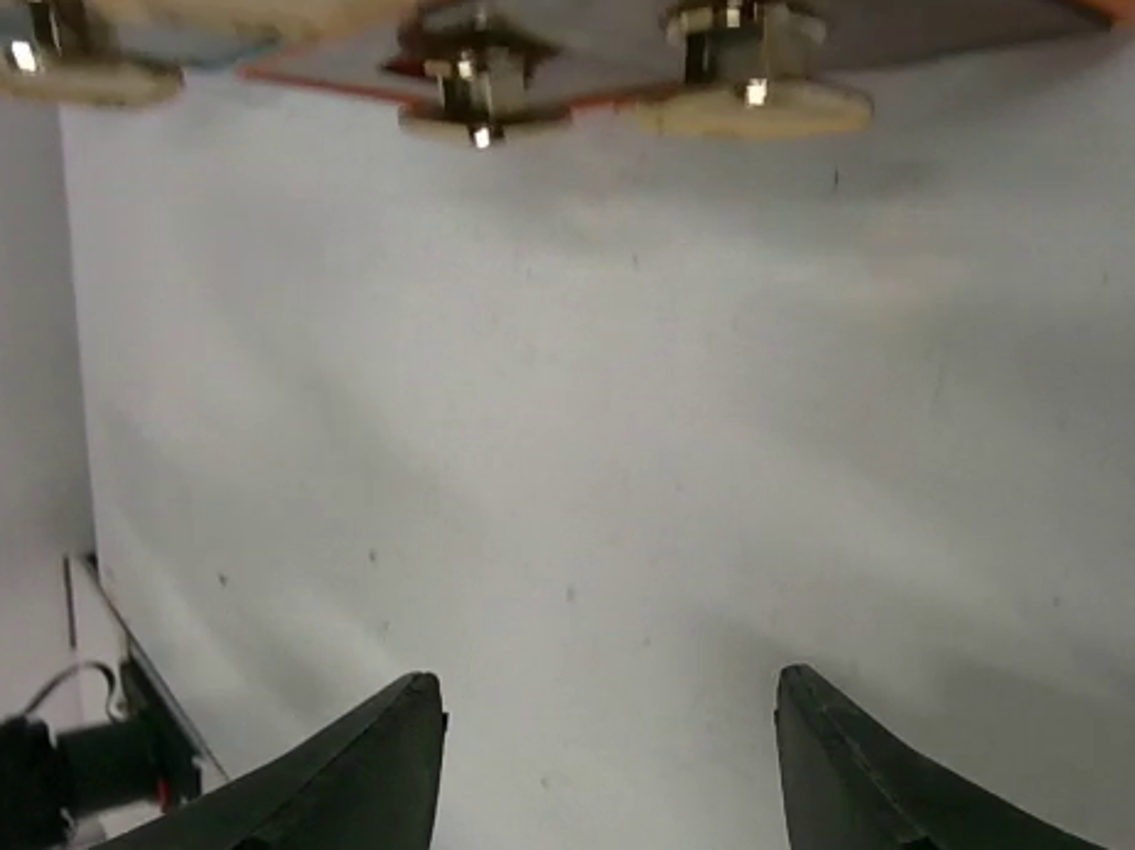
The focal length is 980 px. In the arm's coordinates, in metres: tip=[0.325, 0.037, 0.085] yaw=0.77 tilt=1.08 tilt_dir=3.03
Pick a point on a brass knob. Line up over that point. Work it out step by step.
Brass knob: pixel (67, 65)
Spot straight below the gripper: (867, 634)
Error right in the image ≈ -0.053 m
Error up in the image ≈ 0.095 m
Image right, in the arm's axes = (cos(yaw), sin(yaw)) = (cos(0.77), sin(0.77)) = (0.718, 0.696)
Image up, in the arm's axes = (-sin(yaw), cos(yaw)) = (-0.696, 0.718)
Move = error right × image right + error up × image up = -0.053 × (0.718, 0.696) + 0.095 × (-0.696, 0.718) = (-0.104, 0.031) m
New position = tip + move = (0.325, 0.037) + (-0.104, 0.031) = (0.221, 0.068) m
Length of the move = √((-0.104)² + 0.031²) = 0.109 m
Lined up before moving (within 0.02 m)? 0.109 ≥ 0.02, so no
